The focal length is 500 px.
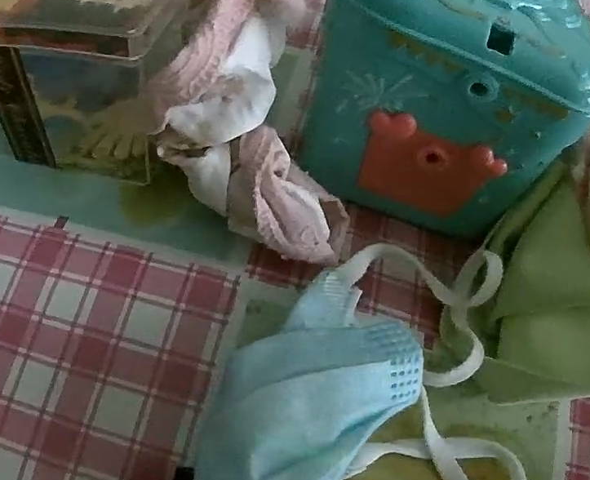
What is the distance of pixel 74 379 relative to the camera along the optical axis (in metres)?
0.125

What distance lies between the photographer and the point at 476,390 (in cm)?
14.8

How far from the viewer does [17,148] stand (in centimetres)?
15.6

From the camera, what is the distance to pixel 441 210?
6.35 inches

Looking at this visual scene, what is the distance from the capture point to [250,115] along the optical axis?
0.126 m

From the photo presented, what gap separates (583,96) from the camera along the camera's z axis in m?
0.108

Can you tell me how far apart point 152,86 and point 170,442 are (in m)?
0.092

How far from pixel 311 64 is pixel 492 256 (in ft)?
0.390

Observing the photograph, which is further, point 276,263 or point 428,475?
point 276,263

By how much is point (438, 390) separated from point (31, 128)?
15.5 cm

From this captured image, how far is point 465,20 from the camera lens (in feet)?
0.344

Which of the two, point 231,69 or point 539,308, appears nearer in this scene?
point 231,69

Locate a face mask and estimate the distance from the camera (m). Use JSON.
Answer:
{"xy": [308, 398], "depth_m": 0.096}

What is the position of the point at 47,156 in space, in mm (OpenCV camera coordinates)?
(-83, -33, 158)

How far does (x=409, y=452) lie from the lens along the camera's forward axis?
13.2cm

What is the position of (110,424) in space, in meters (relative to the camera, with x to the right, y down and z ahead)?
(-0.049, 0.048, 0.121)

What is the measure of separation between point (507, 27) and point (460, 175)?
0.050 meters
